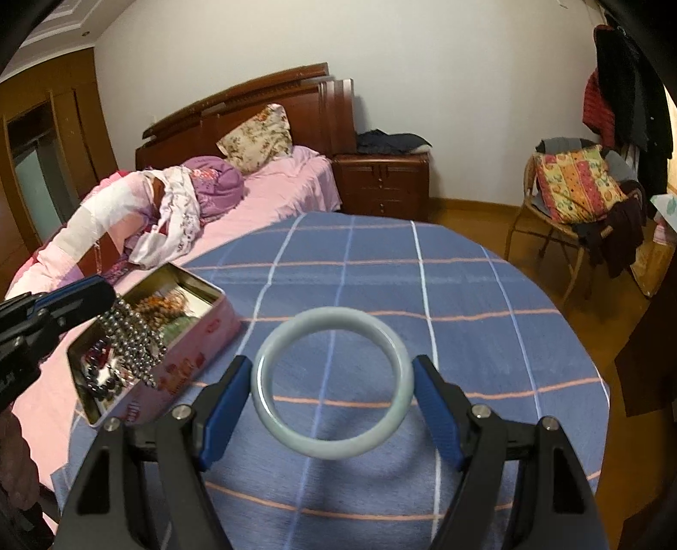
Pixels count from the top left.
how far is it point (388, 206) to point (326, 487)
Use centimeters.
144.3 cm.
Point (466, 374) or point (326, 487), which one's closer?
Point (326, 487).
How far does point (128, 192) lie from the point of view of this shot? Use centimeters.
66.0 cm.
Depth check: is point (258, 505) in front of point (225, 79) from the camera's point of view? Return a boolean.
True
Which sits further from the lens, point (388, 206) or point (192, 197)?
Point (388, 206).
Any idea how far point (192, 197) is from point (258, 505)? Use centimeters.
98.6 cm.
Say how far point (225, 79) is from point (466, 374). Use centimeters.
218.3 cm.
